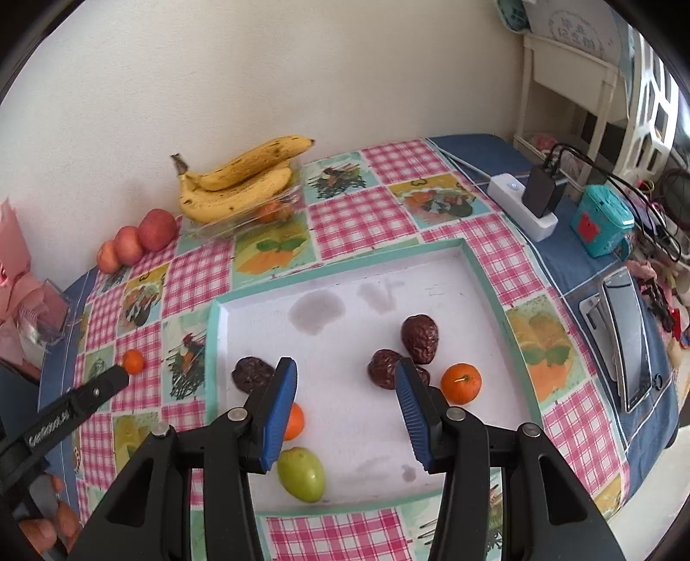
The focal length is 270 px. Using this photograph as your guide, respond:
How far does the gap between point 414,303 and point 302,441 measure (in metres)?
0.169

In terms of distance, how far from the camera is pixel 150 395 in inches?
9.91

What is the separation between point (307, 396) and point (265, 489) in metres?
0.102

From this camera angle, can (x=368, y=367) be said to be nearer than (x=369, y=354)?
Yes

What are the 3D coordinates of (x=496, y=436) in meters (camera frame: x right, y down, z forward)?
(0.048, 0.044, 0.065)

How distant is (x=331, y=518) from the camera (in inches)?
6.64

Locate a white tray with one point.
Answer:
(481, 280)

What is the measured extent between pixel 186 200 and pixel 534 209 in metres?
0.461

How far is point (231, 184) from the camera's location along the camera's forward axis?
32.9 centimetres

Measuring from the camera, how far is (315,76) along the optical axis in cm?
31.0

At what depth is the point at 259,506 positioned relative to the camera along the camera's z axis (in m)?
0.179

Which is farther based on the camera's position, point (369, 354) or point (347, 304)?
point (347, 304)

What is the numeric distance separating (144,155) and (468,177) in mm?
555

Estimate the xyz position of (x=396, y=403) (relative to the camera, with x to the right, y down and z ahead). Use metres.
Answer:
(0.046, 0.092, 0.213)

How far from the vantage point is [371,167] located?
1.306 feet

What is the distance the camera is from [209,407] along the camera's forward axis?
0.691 feet

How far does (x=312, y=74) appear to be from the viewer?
0.307 m

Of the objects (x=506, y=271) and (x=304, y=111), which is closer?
(x=506, y=271)

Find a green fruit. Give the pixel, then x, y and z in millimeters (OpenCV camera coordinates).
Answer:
(302, 474), at (-31, 135, 167)

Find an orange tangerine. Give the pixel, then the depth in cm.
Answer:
[460,383], 18.6 cm
